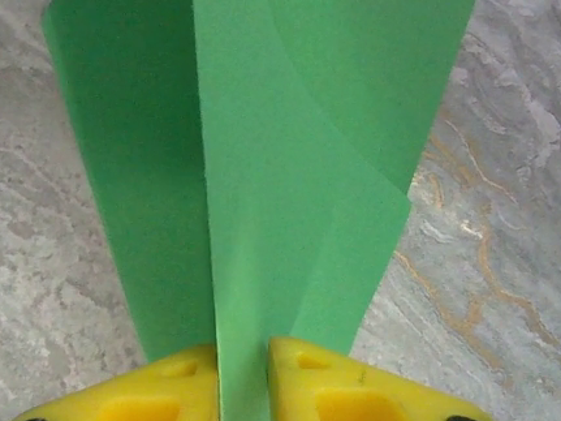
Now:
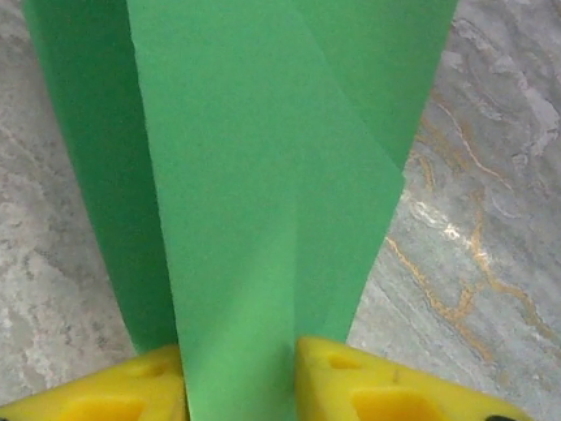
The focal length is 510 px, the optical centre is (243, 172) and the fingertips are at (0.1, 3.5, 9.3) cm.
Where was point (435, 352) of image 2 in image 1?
[446, 362]
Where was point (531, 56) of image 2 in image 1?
[534, 68]
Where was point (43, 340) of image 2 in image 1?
[80, 367]
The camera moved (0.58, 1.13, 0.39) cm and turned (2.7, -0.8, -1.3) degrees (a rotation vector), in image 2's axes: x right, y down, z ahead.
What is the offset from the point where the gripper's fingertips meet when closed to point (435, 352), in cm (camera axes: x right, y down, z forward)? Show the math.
Same point in image 1: (446, 362)
Lens distortion: small
Without the rotation = (446, 362) rotated by (-2.7, 0.8, 1.3) degrees = (454, 396)
Shift in y = 396 − 352 = 44 px
Pixels from centre = 396 − 172 = 224 px
Depth = (focal length × move down − pixels from centre × move ahead) / shift = (510 × 1.13 − 224 × 0.39) / 44 = (576.3 − 87.36) / 44 = 488.94 / 44 = 11.1 cm
Right of the camera = (x − centre x) × depth / focal length = (435 − 243) × 11.1 / 510 = 4.2 cm
Down from the camera = (y − centre y) × depth / focal length = (352 − 172) × 11.1 / 510 = 3.9 cm
Offset = (right, down, depth) − fingertips = (4.2, 3.9, 11.1) − (0.1, 3.5, 9.3) = (4.1, 0.4, 1.8) cm
Between the fingers? maybe
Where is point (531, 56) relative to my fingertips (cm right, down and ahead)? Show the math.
Same point in image 1: (534, 68)
Lens distortion: small
Without the rotation = (534, 68) rotated by (-2.7, 0.8, 1.3) degrees = (543, 99)
Shift in y = 99 − 56 = 43 px
Pixels from centre = 99 − 172 = -73 px
Depth = (focal length × move down − pixels from centre × move ahead) / shift = (510 × 1.13 − (-73) × 0.39) / 43 = (576.3 − (-28.47)) / 43 = 604.77 / 43 = 14.1 cm
Right of the camera = (x − centre x) × depth / focal length = (531 − 243) × 14.1 / 510 = 8.0 cm
Down from the camera = (y − centre y) × depth / focal length = (56 − 172) × 14.1 / 510 = -3.2 cm
Offset = (right, down, depth) − fingertips = (8.0, -3.2, 14.1) − (0.1, 3.5, 9.3) = (7.9, -6.7, 4.8) cm
Between the fingers? no
